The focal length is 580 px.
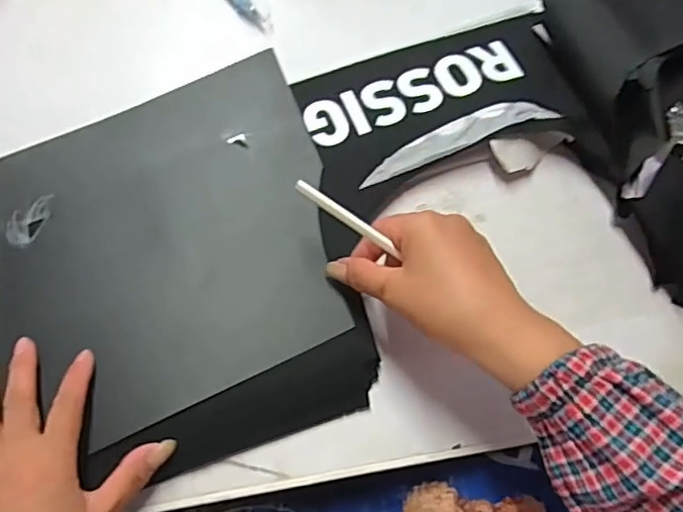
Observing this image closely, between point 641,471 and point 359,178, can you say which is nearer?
point 641,471

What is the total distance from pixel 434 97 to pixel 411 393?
9.21 inches

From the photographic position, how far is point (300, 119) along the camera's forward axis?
464 mm

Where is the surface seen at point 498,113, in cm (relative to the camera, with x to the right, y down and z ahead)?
(11.9, -10.9, 47.5)

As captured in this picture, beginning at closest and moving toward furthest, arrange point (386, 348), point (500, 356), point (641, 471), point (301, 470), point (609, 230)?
point (641, 471), point (500, 356), point (301, 470), point (386, 348), point (609, 230)

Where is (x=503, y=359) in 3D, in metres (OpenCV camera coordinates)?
(0.087, 0.057, 0.327)

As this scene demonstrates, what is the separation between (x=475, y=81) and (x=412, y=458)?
297 millimetres

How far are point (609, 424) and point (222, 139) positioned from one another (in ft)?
1.06

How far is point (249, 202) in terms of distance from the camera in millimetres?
442

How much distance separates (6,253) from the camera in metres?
0.40

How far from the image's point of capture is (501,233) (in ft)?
1.55

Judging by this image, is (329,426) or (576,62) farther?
(576,62)

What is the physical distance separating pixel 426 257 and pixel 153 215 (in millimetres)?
213

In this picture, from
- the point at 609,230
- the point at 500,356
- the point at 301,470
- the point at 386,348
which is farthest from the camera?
the point at 609,230

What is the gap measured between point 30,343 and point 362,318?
23.1 centimetres

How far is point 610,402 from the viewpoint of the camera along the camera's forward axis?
30.9 cm

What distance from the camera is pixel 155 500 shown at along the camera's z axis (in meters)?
0.36

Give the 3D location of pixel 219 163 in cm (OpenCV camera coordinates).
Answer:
(-9.7, -7.2, 44.9)

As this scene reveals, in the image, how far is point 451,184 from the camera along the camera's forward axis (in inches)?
18.65

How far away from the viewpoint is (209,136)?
454mm

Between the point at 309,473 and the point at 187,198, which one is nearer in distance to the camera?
the point at 309,473

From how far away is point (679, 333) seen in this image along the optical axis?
17.73 inches

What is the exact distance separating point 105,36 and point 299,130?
0.21 metres
